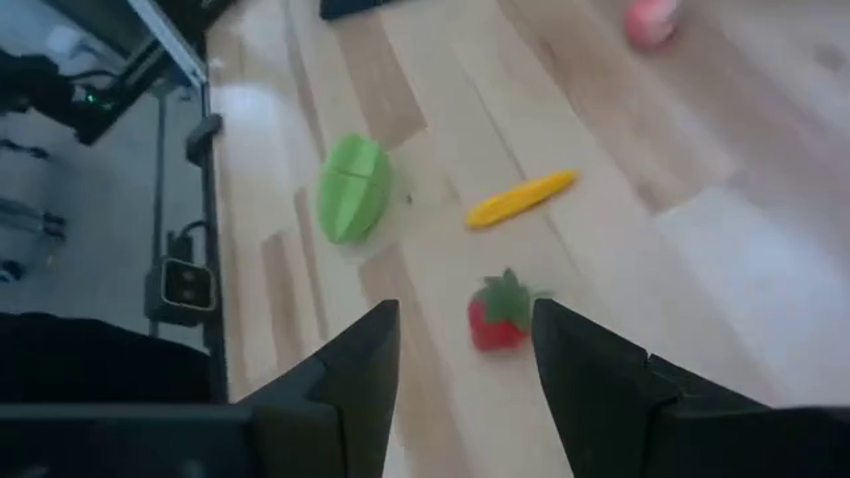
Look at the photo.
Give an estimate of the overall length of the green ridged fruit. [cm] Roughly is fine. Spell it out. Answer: eight centimetres
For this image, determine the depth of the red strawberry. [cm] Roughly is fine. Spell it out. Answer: twenty-one centimetres
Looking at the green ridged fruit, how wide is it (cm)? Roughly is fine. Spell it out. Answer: five centimetres
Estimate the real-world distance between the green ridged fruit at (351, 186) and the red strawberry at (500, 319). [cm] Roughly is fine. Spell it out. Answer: fourteen centimetres
